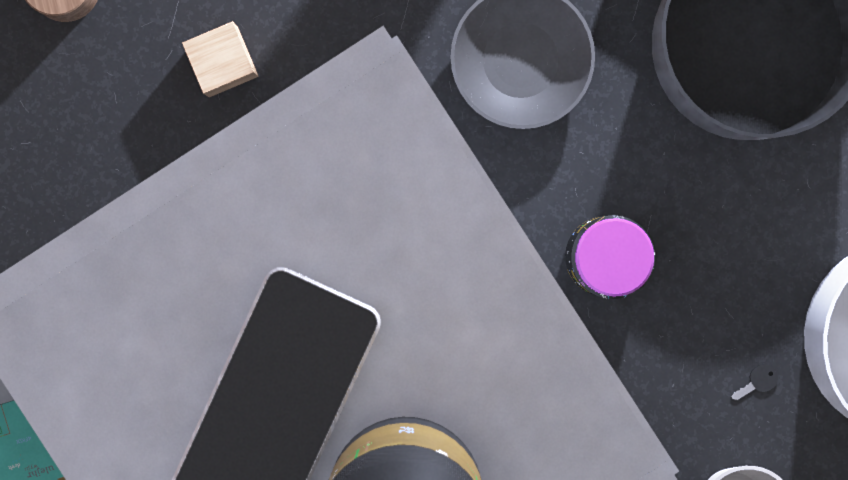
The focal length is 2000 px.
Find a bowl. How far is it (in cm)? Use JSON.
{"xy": [522, 60], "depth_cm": 170.0}
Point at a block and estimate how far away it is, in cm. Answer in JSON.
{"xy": [220, 59], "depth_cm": 165.9}
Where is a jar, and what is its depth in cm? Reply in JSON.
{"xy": [610, 257], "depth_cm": 160.7}
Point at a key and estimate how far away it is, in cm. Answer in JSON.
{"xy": [758, 381], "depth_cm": 170.2}
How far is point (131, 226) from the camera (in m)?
1.145
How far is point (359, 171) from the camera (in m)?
1.145
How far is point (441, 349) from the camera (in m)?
1.145
